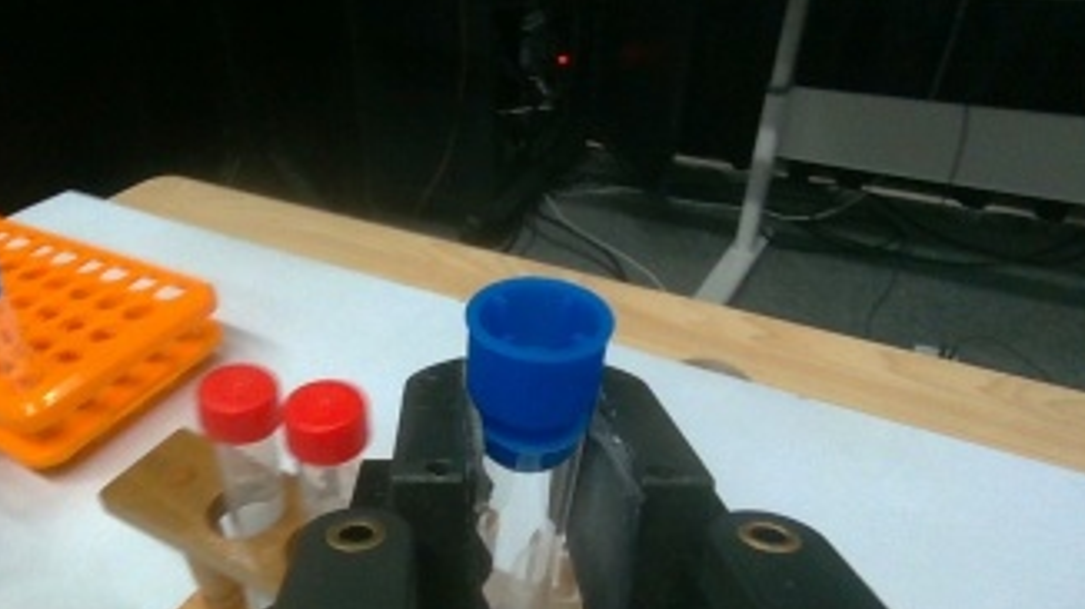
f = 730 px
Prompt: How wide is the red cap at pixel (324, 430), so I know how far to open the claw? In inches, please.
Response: ~0.7 in.

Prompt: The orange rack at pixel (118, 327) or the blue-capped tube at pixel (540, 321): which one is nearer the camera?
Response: The blue-capped tube.

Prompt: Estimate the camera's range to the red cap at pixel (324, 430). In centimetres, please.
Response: ~16.7 cm.

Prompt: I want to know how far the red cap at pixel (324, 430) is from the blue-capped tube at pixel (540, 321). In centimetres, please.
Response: ~10.4 cm.

